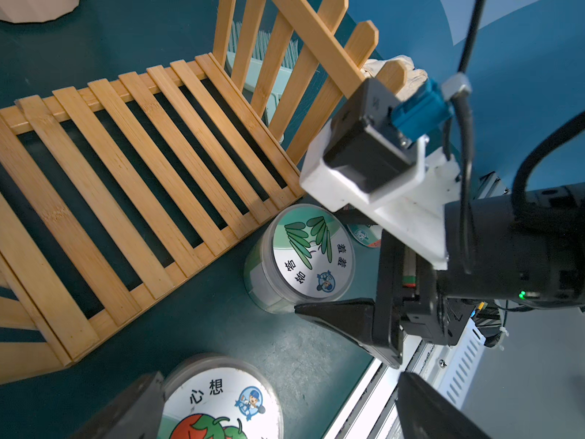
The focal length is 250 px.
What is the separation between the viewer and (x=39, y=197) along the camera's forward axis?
190 mm

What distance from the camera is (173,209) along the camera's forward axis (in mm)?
244

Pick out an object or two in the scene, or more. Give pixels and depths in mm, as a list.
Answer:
- red-label jar [223,403]: 138 mm

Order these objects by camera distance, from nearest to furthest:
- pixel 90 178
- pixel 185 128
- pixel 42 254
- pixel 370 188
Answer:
1. pixel 370 188
2. pixel 42 254
3. pixel 90 178
4. pixel 185 128

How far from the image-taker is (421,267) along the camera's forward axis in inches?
5.95

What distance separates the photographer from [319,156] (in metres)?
0.116

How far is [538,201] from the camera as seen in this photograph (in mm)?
146

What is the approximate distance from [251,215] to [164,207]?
8.8cm

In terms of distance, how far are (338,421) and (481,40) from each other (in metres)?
0.613

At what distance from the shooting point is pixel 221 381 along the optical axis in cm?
14.2

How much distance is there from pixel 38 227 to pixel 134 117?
126 millimetres

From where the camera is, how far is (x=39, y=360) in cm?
13.9

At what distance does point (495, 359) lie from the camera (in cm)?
36.2

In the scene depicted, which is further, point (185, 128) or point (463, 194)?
point (185, 128)

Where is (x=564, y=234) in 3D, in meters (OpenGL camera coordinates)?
(0.138, -0.007, -0.133)

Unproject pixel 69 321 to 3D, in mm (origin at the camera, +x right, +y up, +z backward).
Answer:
(-164, -70, -167)

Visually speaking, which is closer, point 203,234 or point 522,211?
point 522,211

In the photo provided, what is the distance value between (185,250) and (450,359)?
0.356 metres
